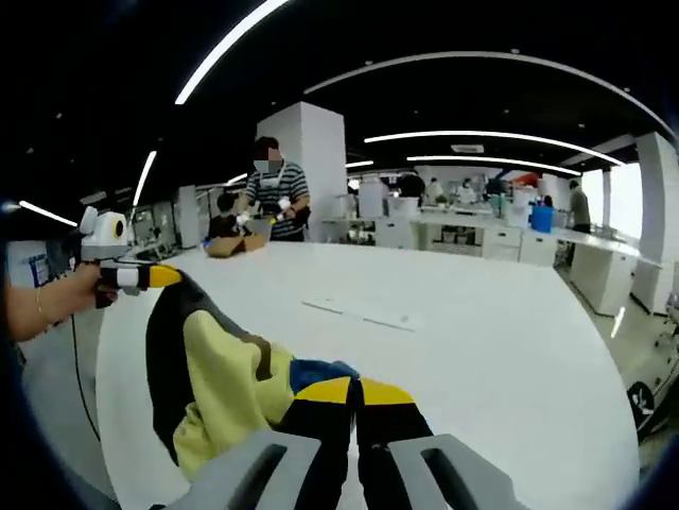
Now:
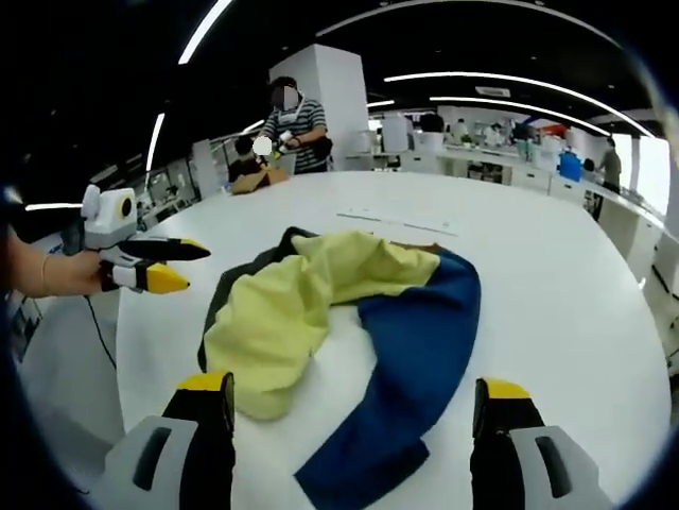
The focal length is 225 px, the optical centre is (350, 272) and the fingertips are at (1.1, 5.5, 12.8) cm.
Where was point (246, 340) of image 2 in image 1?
[213, 447]
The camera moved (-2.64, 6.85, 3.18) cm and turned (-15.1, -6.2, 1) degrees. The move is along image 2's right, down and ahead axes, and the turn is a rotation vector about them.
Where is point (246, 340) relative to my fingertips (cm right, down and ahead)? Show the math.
In image 1: (213, 447)
Lens distortion: too large to triangulate
Estimated depth ≈ 16.8 cm
Right of the camera ≈ -8.6 cm
Down from the camera ≈ 5.7 cm
Offset = (right, down, depth) − fingertips = (-8.6, 5.7, 16.8) − (1.1, 5.5, 12.8) = (-9.7, 0.2, 4.0) cm
Between the fingers? no
